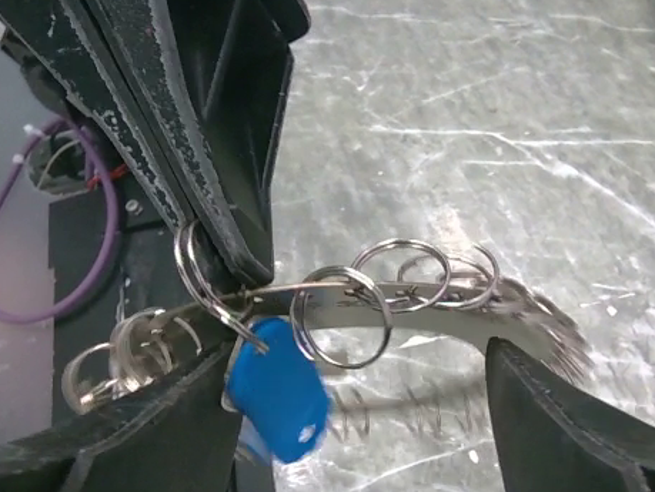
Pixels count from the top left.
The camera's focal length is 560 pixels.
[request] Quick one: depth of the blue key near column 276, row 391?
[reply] Close to 124 mm.
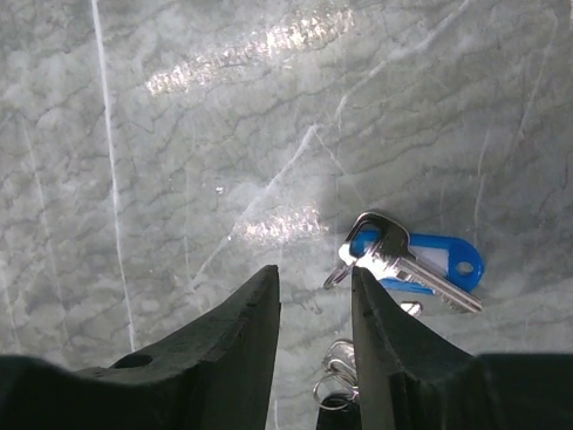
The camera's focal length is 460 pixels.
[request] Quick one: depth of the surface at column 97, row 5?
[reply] Close to 169 mm.
